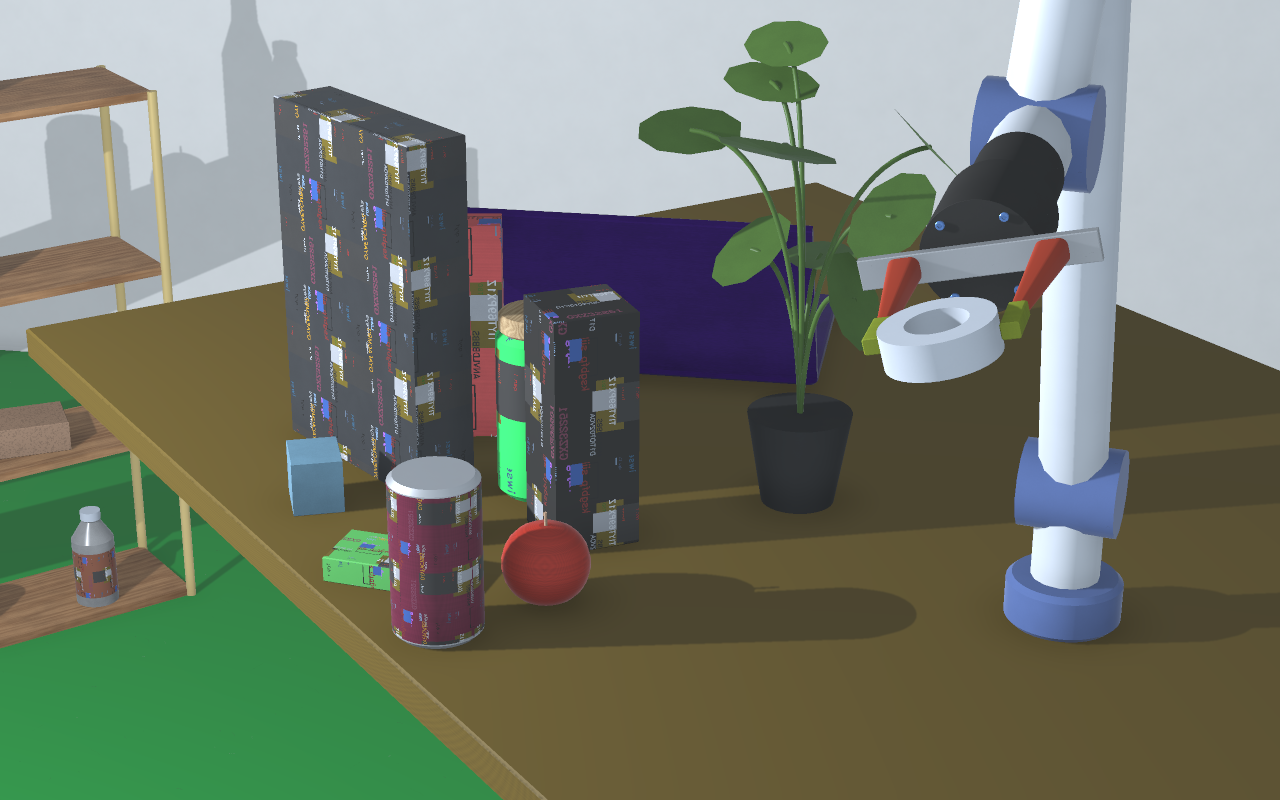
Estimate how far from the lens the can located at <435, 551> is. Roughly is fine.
The z-distance from the camera to the can located at <435, 551> is 1.5 metres.
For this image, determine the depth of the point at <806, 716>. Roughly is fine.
The scene depth at the point at <806, 716> is 1.5 metres.
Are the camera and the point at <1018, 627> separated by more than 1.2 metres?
Yep.
